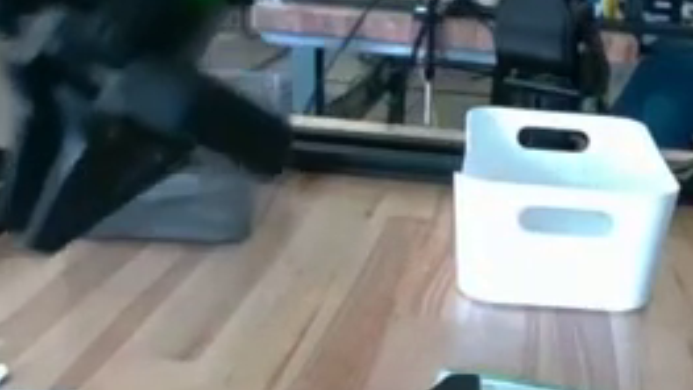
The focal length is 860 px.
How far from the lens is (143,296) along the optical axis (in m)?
0.549

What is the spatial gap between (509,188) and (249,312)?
17.1cm

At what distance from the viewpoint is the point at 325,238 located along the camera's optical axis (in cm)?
64.1

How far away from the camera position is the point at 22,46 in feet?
1.261

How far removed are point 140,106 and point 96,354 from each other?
0.191 metres

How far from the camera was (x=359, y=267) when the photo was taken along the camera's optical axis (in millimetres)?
592

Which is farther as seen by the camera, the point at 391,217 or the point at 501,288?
the point at 391,217

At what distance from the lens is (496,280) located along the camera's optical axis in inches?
20.75

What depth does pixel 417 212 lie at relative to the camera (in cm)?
70.0

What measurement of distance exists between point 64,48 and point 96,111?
0.030 m

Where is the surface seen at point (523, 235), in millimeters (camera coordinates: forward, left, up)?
(509, -107, -24)

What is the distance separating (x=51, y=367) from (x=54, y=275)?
0.120 metres

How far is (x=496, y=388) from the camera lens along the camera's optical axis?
436 mm

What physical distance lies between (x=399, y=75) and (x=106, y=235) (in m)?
1.387

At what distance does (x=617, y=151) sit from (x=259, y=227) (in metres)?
0.277

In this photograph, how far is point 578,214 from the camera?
498 millimetres

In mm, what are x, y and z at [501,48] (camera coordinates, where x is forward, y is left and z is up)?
(695, -127, 118)

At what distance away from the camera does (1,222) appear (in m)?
0.414

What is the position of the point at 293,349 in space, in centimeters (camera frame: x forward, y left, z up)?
(48.4, 2.7, -8.6)
